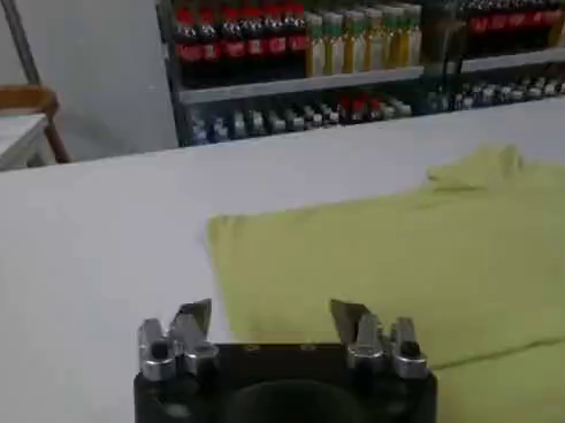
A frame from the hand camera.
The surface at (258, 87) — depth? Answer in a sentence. The depth is 130.0 cm.
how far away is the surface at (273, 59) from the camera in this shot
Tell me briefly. Approximately 132.8 cm.
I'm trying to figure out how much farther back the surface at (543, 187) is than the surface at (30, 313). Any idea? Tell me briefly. 16.7 cm, approximately.
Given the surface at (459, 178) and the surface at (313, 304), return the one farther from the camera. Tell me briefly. The surface at (459, 178), by depth.
